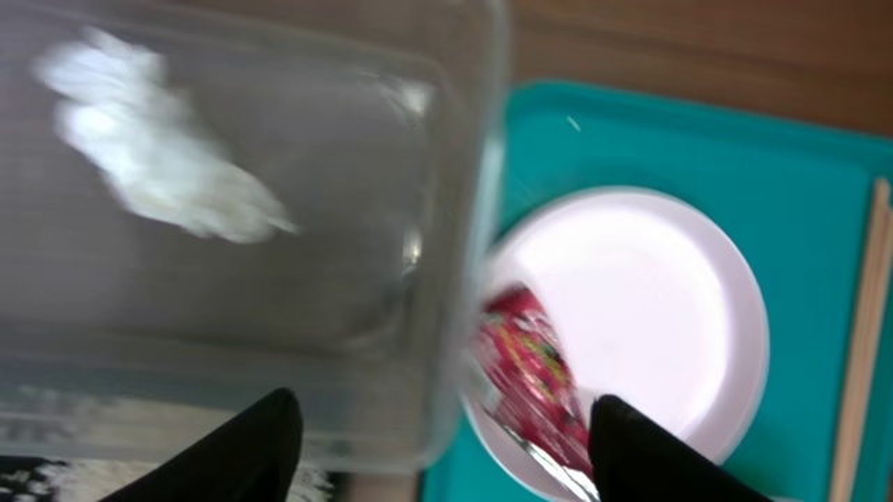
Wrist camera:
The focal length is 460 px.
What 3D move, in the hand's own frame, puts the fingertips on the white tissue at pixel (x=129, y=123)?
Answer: 6.1 inches to the left; 1.3 inches up; 6.0 inches forward
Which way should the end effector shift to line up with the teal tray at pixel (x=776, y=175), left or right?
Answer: right
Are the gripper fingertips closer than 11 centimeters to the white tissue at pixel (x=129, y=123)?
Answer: no
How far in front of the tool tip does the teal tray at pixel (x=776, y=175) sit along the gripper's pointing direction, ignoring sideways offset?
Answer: 8.5 inches
